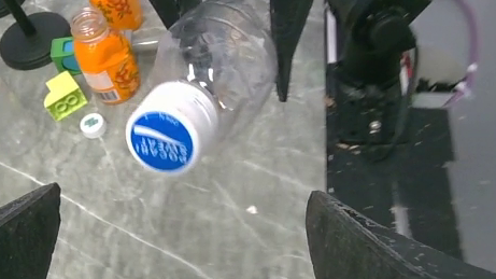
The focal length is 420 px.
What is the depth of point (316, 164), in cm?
44.4
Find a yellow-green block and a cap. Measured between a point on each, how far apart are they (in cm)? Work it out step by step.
Yellow-green block: pixel (66, 98), depth ≈ 52.4 cm
Cap: pixel (171, 130), depth ≈ 15.1 cm
Difference in the image plane ≈ 16.6 cm
Depth difference = 52.4 - 15.1 = 37.3 cm
Total distance = sqrt(difference in the image plane^2 + depth difference^2) = sqrt(16.6^2 + 37.3^2) = 40.8 cm
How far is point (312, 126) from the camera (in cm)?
47.1
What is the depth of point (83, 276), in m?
0.418
